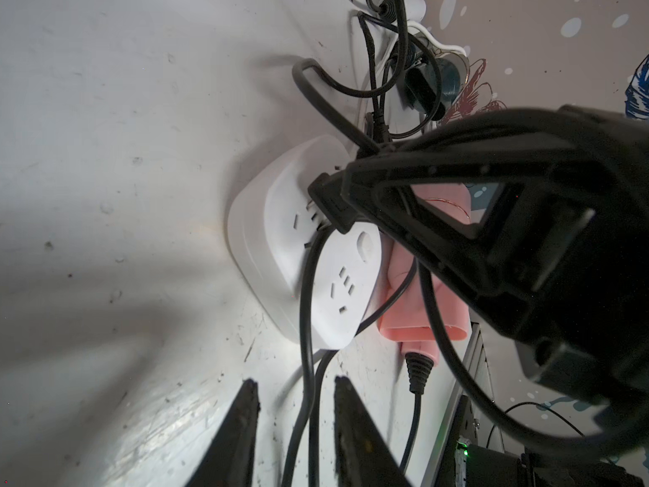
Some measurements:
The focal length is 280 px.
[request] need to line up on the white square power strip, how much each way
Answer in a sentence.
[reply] In its own frame, the gripper should go toward the white square power strip by 0.8 centimeters left and 3.6 centimeters up.
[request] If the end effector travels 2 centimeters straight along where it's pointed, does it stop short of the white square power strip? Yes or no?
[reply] Yes.
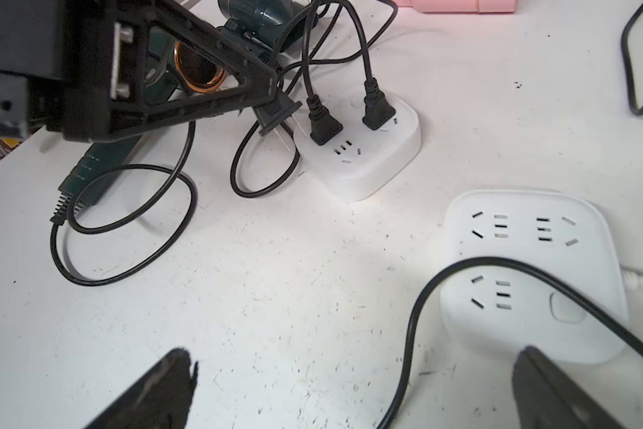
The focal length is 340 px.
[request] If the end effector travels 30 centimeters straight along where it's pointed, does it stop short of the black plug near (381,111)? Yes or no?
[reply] No.
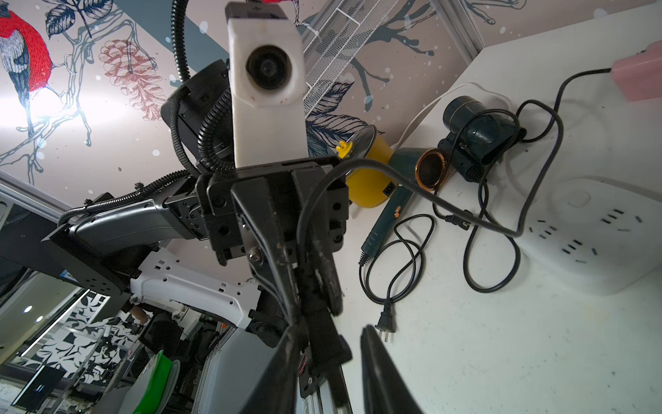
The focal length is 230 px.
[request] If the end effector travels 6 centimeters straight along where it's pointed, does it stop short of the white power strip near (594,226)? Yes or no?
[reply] Yes.
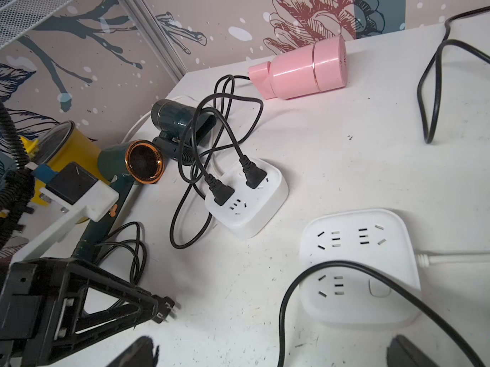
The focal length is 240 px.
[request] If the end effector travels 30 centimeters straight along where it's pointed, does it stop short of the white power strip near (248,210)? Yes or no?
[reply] No.
